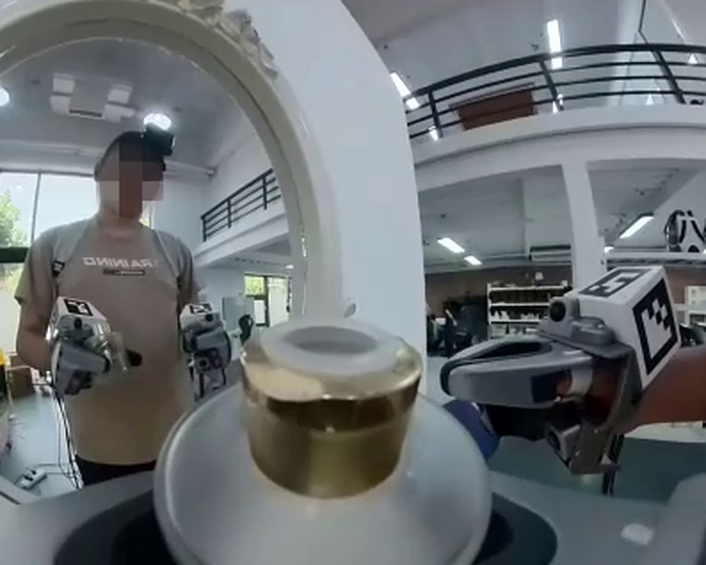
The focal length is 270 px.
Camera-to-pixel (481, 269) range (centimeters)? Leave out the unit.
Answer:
554.1
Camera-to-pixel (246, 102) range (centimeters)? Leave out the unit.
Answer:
33.8
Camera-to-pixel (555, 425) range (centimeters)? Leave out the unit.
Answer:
17.7
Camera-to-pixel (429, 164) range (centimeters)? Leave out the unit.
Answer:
270.7
